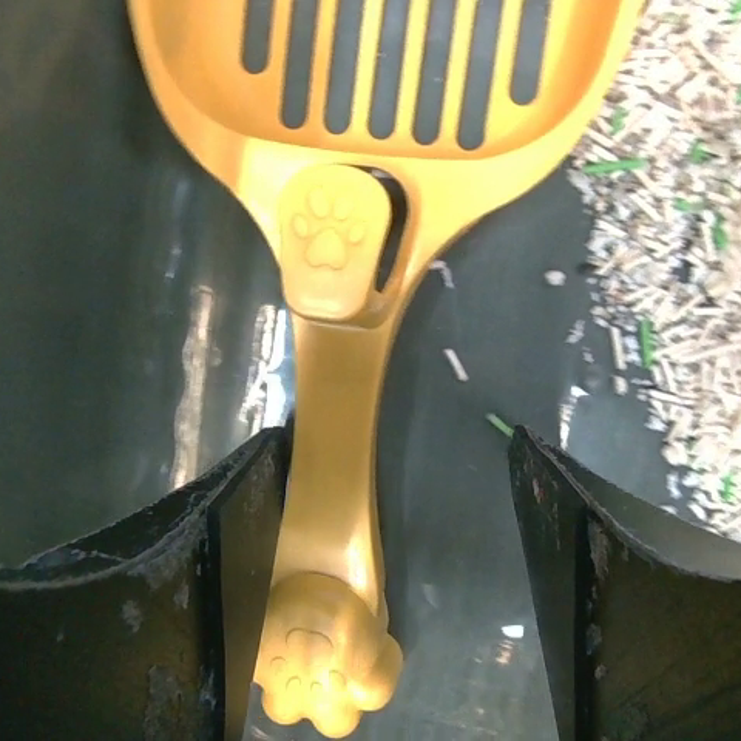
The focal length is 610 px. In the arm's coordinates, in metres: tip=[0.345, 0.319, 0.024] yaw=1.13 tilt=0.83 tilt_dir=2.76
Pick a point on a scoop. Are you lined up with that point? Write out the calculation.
Scoop: pixel (378, 94)
Where the gripper would land if it went straight down: (398, 441)
Gap right in the image ≈ -0.003 m
Gap up in the image ≈ 0.084 m
Image right, in the arm's axes = (cos(yaw), sin(yaw)) = (cos(1.13), sin(1.13)) = (0.427, 0.904)
Image up, in the arm's axes = (-sin(yaw), cos(yaw)) = (-0.904, 0.427)
Move = gap right × image right + gap up × image up = -0.003 × (0.427, 0.904) + 0.084 × (-0.904, 0.427) = (-0.077, 0.033) m
Target = tip + move = (0.345, 0.319) + (-0.077, 0.033) = (0.268, 0.352) m
Distance to move = √((-0.077)² + 0.033²) = 0.084 m
Lined up (within 0.02 m)? 0.084 ≥ 0.02, so no
